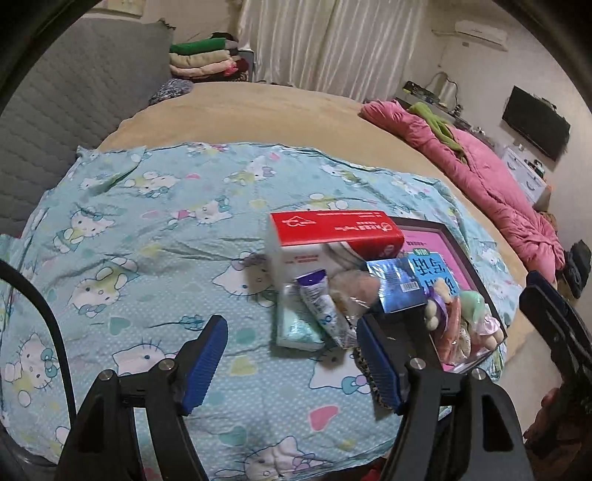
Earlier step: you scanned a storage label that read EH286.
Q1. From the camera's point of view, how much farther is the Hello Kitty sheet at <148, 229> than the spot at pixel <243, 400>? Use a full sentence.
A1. Taking the spot at pixel <243, 400> as the reference, the Hello Kitty sheet at <148, 229> is farther away by 10.8 cm.

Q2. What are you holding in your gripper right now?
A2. Nothing, as far as I can see.

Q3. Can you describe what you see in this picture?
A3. I see a bedroom with a large bed partly covered by a light blue cartoon-print sheet, with boxes and small packages on it, a pink blanket to the right and a screen on the wall.

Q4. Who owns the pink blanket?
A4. I can't tell from the photo.

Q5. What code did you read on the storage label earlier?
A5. The storage label read EH286.

